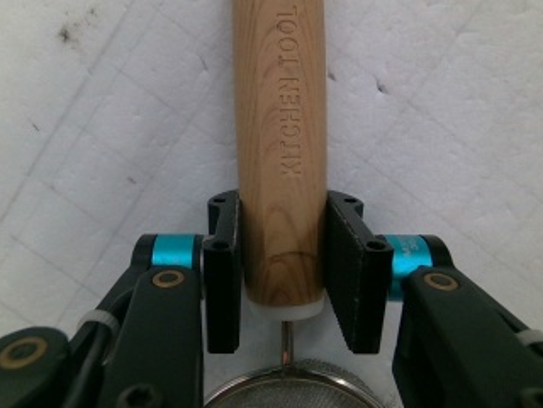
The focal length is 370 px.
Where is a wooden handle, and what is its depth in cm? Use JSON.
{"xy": [279, 45], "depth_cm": 7.7}
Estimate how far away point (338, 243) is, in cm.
7.8
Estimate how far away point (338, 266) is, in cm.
7.9
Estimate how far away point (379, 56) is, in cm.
10.2
